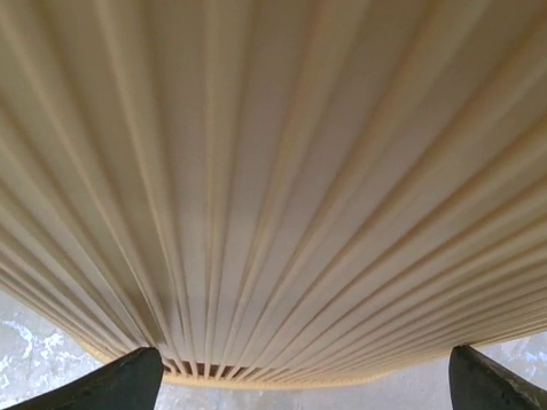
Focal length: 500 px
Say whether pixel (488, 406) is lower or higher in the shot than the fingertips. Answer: lower
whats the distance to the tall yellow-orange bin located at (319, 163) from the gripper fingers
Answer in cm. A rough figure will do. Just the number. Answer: 10
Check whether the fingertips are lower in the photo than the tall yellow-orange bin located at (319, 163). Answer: yes
